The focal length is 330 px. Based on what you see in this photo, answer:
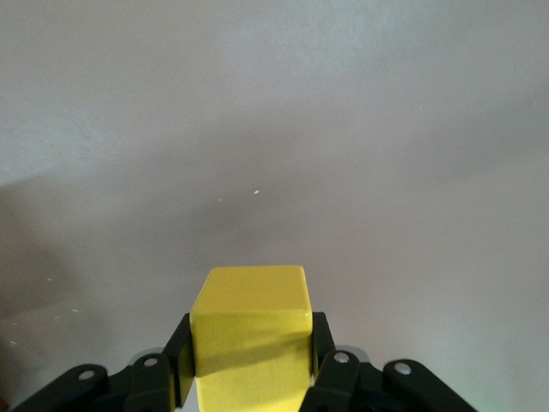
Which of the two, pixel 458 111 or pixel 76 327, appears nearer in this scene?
pixel 458 111

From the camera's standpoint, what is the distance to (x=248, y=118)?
0.362 m

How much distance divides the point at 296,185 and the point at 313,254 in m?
0.093

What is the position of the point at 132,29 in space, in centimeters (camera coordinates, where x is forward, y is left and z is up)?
(33.3, 14.6, 18.0)

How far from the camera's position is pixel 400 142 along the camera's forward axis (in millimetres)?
366

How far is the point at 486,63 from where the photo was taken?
1.097 feet

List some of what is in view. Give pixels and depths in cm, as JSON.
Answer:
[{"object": "yellow block", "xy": [249, 325], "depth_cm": 13.1}]

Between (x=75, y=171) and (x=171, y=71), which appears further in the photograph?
(x=75, y=171)

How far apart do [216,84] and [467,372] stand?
0.522 metres

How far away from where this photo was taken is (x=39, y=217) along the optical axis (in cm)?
41.1

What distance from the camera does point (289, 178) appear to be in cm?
38.4

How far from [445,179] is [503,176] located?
65 millimetres

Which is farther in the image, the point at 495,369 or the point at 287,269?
the point at 495,369

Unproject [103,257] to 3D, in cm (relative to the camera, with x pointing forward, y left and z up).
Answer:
(42.9, 22.5, -6.6)

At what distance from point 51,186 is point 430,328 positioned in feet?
1.713

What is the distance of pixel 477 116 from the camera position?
353 millimetres

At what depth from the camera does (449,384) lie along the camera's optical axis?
49.1 centimetres

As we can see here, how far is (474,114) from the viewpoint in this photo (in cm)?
35.3
